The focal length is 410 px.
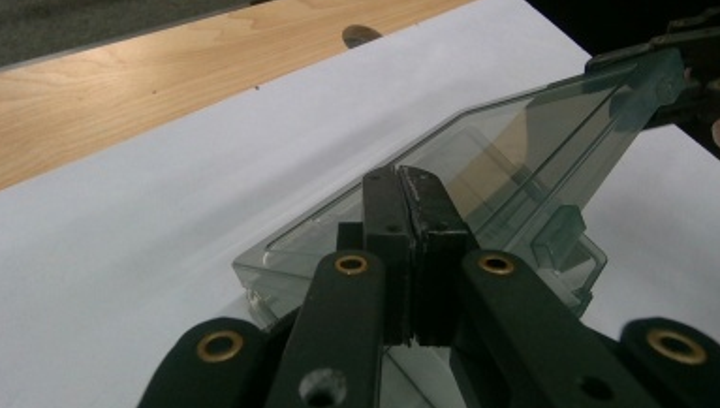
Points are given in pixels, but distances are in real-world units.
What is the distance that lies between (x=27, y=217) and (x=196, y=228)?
85mm

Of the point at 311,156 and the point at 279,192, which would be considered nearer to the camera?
the point at 279,192

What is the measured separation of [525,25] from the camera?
1.580ft

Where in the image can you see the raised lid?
(521, 147)

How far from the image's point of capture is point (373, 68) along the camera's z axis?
360 millimetres

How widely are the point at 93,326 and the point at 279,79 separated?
209mm

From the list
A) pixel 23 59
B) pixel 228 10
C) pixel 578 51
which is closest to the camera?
pixel 578 51

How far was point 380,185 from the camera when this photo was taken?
10.7 centimetres

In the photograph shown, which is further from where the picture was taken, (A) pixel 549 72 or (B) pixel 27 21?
(B) pixel 27 21

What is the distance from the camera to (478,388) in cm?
7.2

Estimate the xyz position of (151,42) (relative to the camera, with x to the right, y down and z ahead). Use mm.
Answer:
(-169, -131, 324)

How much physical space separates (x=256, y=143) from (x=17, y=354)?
0.559 ft

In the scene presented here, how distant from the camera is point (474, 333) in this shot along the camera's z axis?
2.90 inches

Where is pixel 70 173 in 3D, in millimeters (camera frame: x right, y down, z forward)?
(-167, -17, 231)

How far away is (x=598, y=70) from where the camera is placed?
0.824ft

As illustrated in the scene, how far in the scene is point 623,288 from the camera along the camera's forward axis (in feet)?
1.05

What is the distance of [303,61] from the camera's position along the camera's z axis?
0.37 m

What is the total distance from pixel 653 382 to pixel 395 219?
0.05 metres
